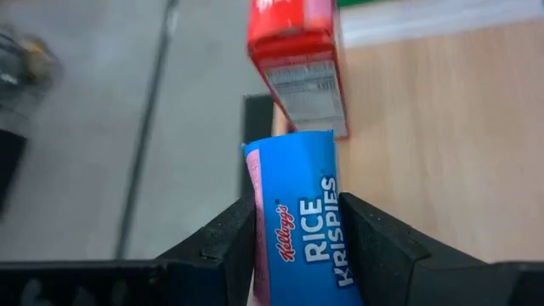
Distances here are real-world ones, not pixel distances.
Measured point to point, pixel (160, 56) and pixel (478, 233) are 1.947 m apart.
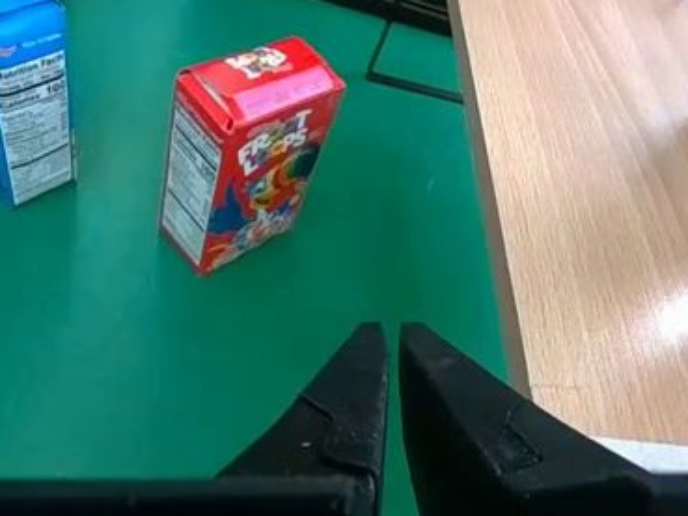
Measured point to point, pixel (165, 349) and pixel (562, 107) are 0.239 m apart.
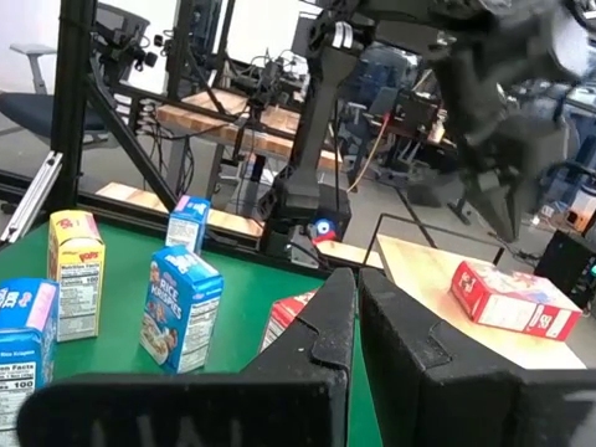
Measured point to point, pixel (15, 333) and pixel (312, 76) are 0.499 m apart.
